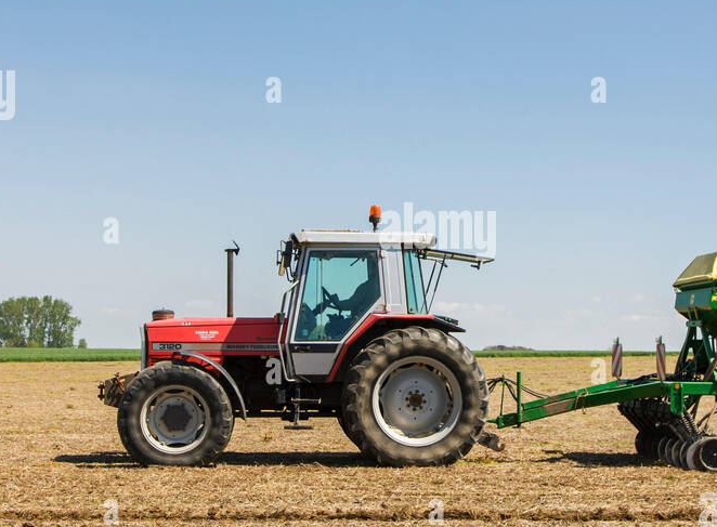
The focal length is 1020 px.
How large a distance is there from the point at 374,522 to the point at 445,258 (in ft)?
13.8

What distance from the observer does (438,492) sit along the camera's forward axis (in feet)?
34.6

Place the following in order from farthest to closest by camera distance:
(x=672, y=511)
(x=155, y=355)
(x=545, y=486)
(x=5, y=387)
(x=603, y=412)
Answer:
(x=5, y=387)
(x=603, y=412)
(x=155, y=355)
(x=545, y=486)
(x=672, y=511)

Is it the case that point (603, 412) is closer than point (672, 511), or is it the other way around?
point (672, 511)

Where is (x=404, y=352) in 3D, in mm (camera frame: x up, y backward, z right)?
(-1056, -12031, 551)

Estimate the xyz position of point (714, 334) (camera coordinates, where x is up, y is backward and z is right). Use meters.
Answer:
(-0.94, -12.97, 4.65)

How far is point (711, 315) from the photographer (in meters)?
12.9

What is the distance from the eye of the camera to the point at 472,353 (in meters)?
12.8

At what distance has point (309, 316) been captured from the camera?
41.6 feet

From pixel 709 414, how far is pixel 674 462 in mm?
739

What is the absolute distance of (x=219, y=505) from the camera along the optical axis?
32.3 feet

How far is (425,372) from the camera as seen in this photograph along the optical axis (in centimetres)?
1230

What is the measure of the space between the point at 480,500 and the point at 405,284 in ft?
11.0

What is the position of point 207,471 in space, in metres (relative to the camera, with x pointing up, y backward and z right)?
(-2.45, -12.11, -1.77)

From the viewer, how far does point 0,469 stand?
41.3 ft

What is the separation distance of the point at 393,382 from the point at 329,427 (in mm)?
6252

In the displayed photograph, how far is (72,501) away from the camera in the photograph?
10.1 meters

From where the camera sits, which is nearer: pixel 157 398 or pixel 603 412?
pixel 157 398

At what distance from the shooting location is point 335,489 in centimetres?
1079

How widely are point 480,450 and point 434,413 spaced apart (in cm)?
262

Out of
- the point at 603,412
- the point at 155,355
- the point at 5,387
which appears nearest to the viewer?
the point at 155,355

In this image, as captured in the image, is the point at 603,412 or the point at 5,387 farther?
the point at 5,387

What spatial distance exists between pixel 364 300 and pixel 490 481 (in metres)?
2.77
